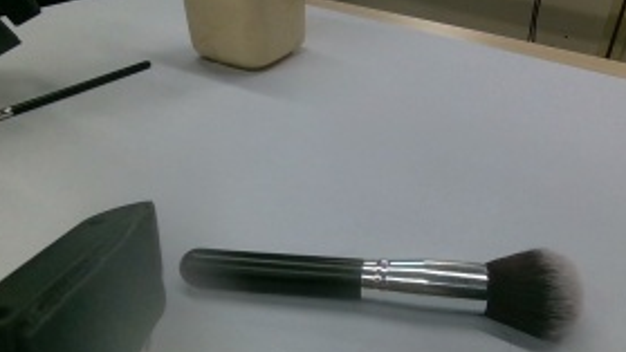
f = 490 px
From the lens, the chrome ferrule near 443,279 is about 19.8 centimeters away.
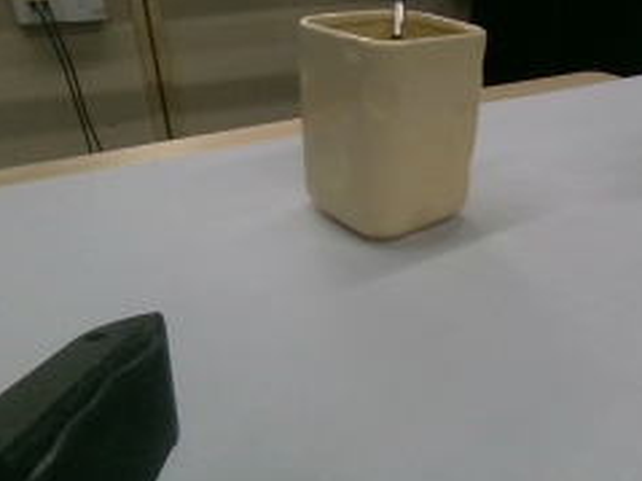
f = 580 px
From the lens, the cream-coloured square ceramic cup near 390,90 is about 28.0 centimeters away.
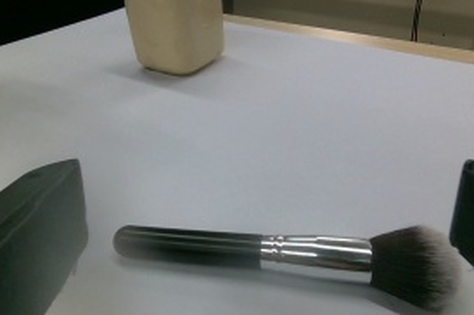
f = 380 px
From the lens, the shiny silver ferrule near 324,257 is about 17.4 centimeters away.
